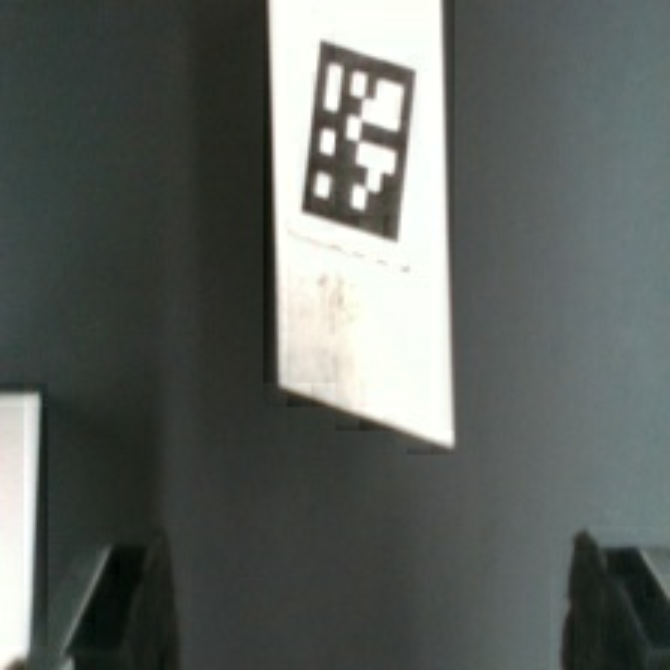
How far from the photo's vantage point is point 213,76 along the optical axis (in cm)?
13.2

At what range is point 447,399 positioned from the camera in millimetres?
95

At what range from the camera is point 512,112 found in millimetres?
132

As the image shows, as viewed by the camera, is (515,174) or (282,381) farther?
(515,174)

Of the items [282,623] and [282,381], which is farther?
[282,623]

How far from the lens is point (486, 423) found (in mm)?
129

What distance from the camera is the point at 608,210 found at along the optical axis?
0.131m

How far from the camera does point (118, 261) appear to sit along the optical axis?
0.130 metres

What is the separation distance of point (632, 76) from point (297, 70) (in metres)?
0.098

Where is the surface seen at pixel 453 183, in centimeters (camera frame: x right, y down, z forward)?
(3.1, -2.3, 13.1)

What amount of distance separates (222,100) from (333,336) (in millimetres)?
61

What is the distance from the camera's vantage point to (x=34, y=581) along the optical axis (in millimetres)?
126

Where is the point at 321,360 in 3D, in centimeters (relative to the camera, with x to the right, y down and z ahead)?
(-0.4, 0.3, 9.5)

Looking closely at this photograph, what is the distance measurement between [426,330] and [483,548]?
0.052 meters

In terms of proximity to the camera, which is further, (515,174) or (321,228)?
(515,174)

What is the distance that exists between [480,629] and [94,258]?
0.391 ft

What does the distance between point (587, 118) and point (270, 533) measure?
4.29 inches

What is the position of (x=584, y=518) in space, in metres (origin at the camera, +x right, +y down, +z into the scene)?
(0.066, 0.029, 0.129)

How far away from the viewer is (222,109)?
132 millimetres

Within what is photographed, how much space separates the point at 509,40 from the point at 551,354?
5.0 centimetres

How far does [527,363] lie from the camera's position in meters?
0.130
